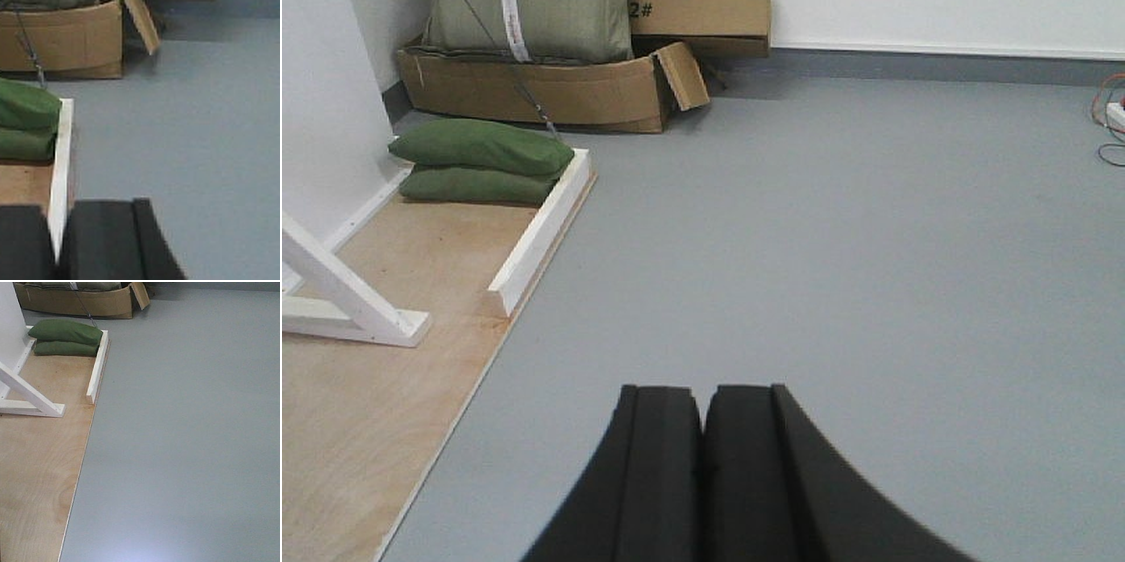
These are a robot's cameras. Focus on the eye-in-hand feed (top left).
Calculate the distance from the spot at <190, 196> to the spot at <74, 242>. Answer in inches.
64.5 inches
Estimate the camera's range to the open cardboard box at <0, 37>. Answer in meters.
2.097 meters
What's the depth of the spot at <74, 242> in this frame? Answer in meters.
0.113 meters
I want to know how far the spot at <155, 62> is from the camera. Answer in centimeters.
236.4 centimeters
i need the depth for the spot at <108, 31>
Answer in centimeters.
212.7 centimeters
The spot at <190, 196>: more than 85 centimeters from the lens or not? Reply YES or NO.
YES
